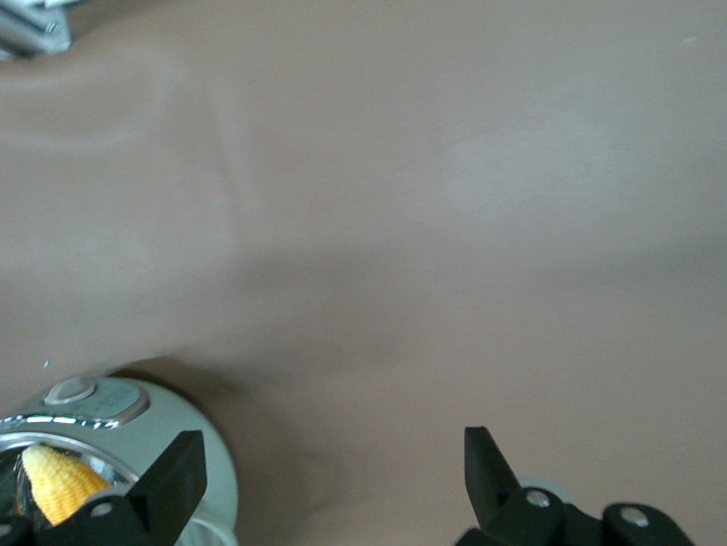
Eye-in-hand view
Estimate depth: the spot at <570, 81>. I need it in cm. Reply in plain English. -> Relative to the camera, the spot at <570, 81> sits at a depth of 40.9 centimeters.
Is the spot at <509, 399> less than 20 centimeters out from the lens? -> no
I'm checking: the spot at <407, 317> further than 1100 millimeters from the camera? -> no
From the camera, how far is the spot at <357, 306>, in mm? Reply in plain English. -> From the viewpoint of this photo, the spot at <357, 306> is 449 millimeters away.
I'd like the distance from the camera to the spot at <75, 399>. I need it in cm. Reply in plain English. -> The spot at <75, 399> has a depth from the camera of 39.3 centimeters.
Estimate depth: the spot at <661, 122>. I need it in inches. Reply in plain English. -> The depth of the spot at <661, 122> is 16.0 inches.
